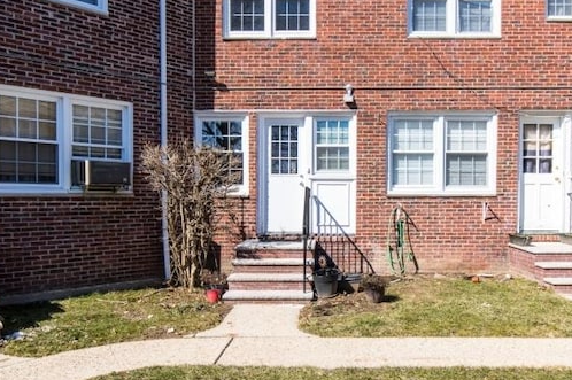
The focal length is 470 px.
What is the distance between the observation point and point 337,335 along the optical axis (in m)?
5.65

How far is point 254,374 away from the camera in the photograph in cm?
452

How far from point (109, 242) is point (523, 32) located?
8.33 meters

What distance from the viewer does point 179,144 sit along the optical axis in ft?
29.1

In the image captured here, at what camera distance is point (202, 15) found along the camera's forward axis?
8.97m

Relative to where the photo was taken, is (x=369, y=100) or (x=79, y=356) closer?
(x=79, y=356)

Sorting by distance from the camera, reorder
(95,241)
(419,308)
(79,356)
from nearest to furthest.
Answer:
(79,356) < (419,308) < (95,241)

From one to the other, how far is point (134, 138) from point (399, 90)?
192 inches

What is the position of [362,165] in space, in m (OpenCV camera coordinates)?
(1.43, -0.45, 8.84)

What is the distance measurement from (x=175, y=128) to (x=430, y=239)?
5178mm

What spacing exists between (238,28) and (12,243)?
210 inches

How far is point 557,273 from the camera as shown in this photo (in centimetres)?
768

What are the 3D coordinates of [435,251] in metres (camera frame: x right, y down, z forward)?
(2.80, 1.15, 8.84)

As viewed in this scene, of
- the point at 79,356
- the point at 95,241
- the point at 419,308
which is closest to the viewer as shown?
the point at 79,356

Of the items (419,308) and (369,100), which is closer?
(419,308)

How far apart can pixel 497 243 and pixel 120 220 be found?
6835 millimetres

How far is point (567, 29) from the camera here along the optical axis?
8631 mm

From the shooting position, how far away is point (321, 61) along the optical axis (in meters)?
8.84

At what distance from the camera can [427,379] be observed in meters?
4.37

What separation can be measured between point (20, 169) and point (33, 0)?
2.54m

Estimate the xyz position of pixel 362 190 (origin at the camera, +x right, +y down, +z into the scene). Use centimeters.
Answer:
(143, 0, 886)

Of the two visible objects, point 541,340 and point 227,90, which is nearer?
point 541,340

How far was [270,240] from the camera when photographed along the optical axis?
879cm
